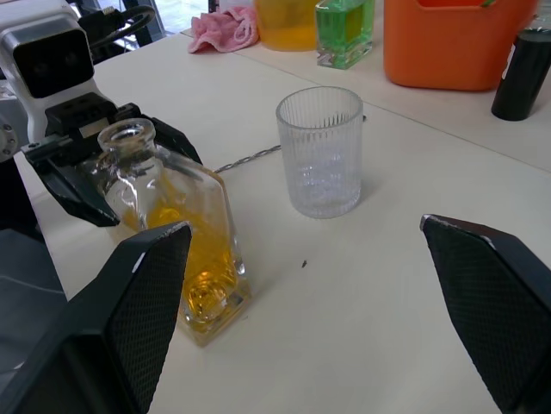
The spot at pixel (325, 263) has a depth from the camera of 10.7 inches.
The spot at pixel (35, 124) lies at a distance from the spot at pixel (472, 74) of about 17.5 inches.
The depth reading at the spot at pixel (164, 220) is 7.0 inches.
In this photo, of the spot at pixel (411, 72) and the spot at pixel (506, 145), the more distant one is the spot at pixel (411, 72).
